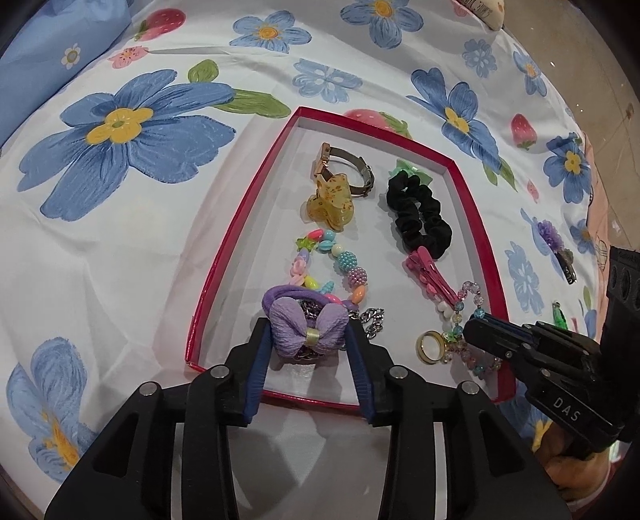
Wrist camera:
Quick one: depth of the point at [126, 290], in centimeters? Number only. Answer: 12.0
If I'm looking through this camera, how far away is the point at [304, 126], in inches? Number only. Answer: 10.2
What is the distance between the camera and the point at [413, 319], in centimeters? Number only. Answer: 16.0
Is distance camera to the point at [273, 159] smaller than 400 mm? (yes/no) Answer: yes
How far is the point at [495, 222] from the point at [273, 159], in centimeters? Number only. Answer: 30.3
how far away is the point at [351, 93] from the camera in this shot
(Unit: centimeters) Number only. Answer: 32.4
